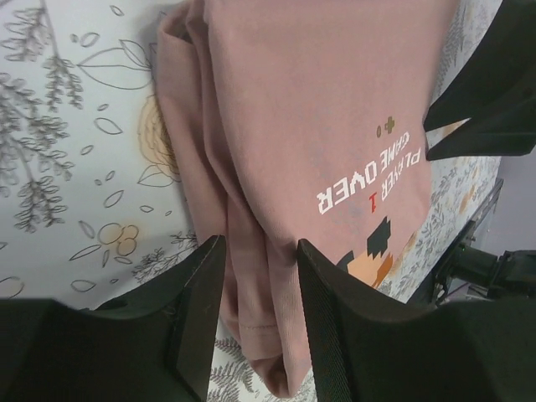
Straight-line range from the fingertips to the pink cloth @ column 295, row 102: 65 mm.
